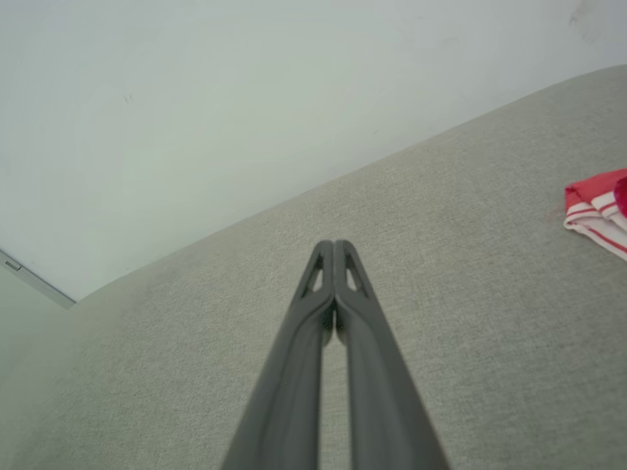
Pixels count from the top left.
Euclidean distance the surface at (591,397) to the surface at (255,23): 24 inches.
range to the surface at (255,23): 20 inches.
the surface at (324,65) to the surface at (176,382) straight line: 20 inches.
the surface at (456,292) distance from lens: 9 inches.
the surface at (219,182) observed depth: 28 inches.
distance from camera to the surface at (324,65): 21 inches.
depth of the surface at (335,439): 8 inches.
farther one between the surface at (591,397) and the surface at (176,382): The surface at (176,382).
